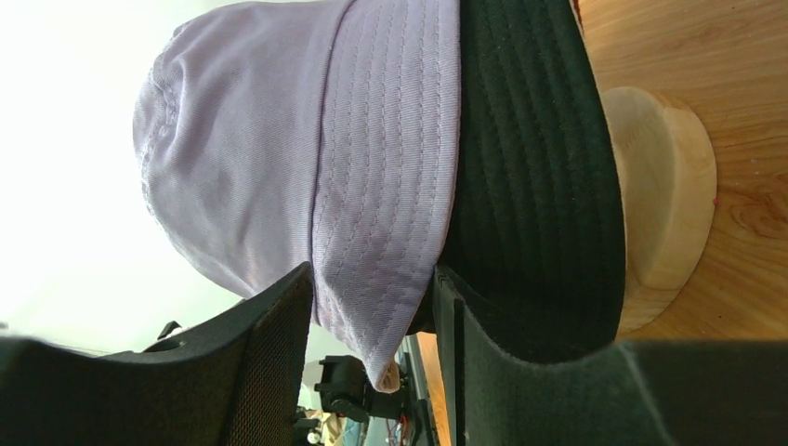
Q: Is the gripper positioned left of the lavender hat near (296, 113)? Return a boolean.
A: false
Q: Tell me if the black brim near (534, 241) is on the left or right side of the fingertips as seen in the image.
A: right
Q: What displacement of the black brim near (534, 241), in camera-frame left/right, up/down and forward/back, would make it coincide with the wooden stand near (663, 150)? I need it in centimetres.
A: 8.4 centimetres to the right, 3.9 centimetres up, 6.2 centimetres forward
